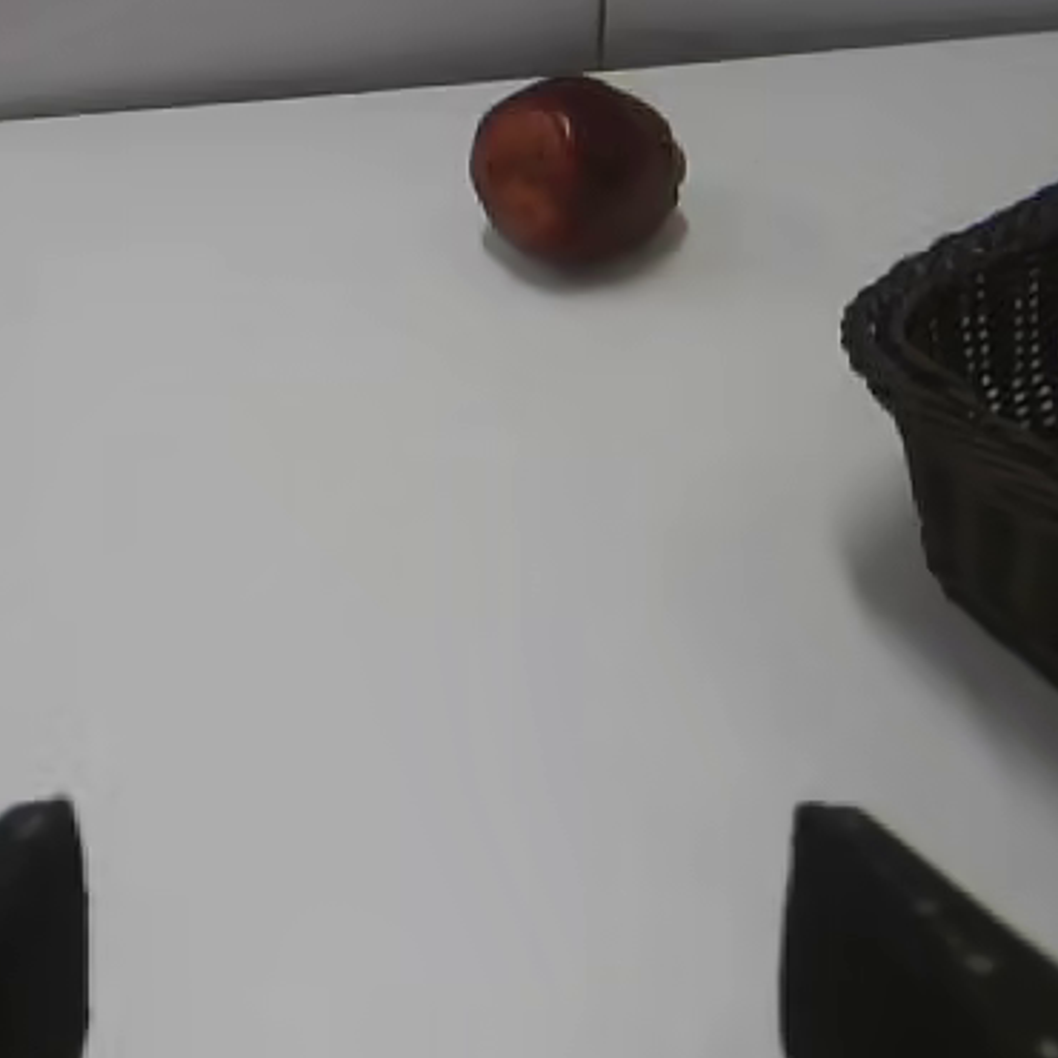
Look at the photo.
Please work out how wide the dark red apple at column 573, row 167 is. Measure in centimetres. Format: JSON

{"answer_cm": 7.9}

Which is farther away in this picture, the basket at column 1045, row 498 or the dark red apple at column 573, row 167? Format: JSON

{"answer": "dark red apple"}

